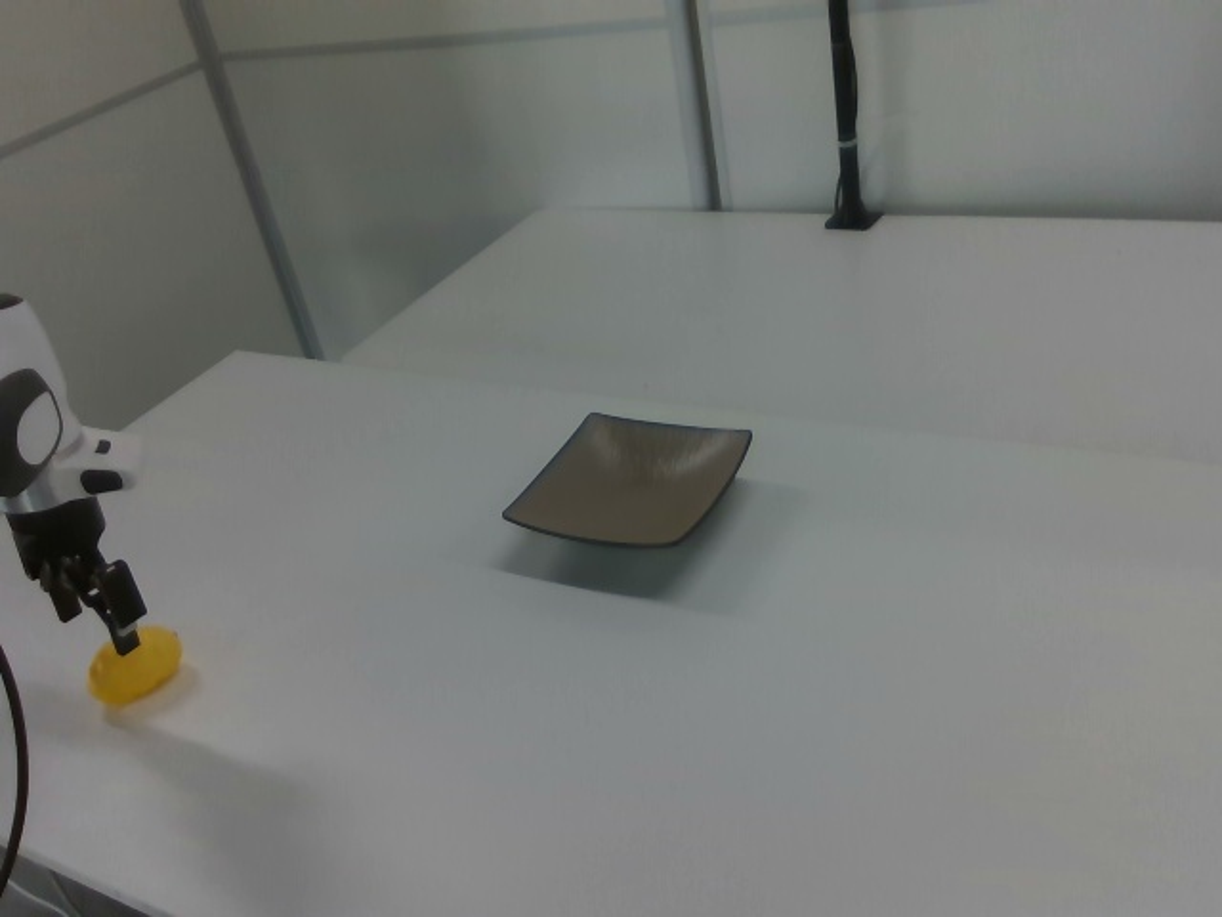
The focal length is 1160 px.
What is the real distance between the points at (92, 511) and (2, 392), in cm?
18.1
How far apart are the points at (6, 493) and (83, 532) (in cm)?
14.3
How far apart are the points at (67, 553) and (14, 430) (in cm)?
18.6
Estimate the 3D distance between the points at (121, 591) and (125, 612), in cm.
2.5
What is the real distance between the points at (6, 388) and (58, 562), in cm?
23.2
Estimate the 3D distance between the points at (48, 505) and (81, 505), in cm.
3.3
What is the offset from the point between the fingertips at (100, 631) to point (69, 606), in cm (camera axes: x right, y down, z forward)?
-3.7, -2.2, 1.6
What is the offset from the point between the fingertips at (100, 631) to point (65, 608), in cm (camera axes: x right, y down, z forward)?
-3.9, -2.0, 1.3
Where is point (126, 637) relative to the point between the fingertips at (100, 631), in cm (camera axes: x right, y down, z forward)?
4.3, -0.1, -4.2
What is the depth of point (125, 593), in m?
1.039
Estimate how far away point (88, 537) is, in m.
1.032
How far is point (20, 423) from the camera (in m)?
0.878
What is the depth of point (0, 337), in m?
0.906
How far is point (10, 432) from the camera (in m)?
0.868
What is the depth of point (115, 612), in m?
1.035
